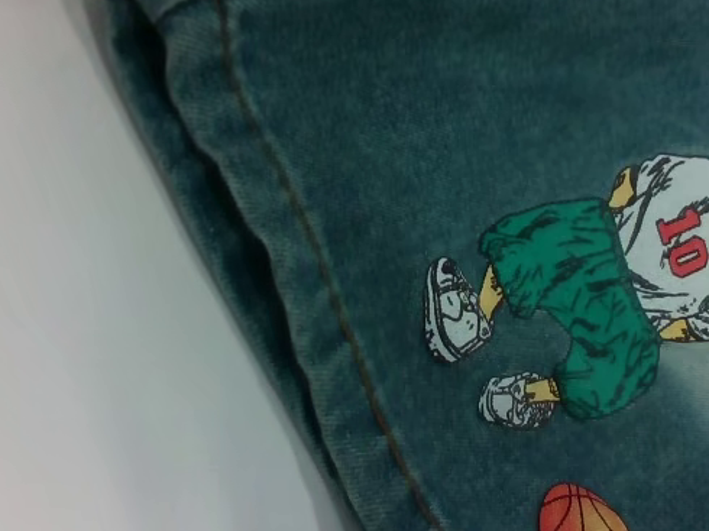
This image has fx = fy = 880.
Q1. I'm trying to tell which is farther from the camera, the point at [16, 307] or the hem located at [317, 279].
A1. hem located at [317, 279]

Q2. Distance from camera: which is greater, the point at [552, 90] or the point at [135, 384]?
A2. point at [552, 90]

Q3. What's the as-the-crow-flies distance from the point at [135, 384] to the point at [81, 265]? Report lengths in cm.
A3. 2.4

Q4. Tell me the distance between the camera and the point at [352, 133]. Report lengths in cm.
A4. 20.3

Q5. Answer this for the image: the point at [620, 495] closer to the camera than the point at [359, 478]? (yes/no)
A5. No.

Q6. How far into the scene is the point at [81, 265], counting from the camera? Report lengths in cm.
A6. 16.1

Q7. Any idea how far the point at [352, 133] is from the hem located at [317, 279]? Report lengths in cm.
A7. 3.8

